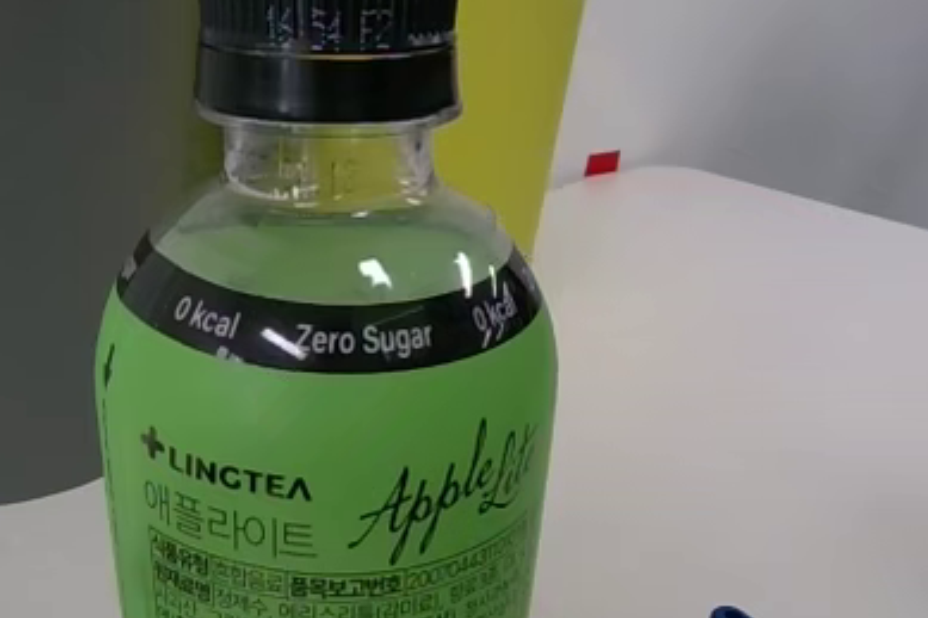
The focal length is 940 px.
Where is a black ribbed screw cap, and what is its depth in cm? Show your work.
Pixel: (289, 15)
Edges: (201, 14), (454, 14)
Apparent size = 454 - 201 = 253 px
Actual size ≈ 2.9 cm
Distance from the camera = focal length * actual size / apparent size = 940 * 2.9 / 253 = 10.8 cm
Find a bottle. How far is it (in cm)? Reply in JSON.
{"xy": [325, 437], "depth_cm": 10.3}
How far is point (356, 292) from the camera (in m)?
0.105
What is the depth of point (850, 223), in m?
0.687
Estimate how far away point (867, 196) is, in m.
1.020
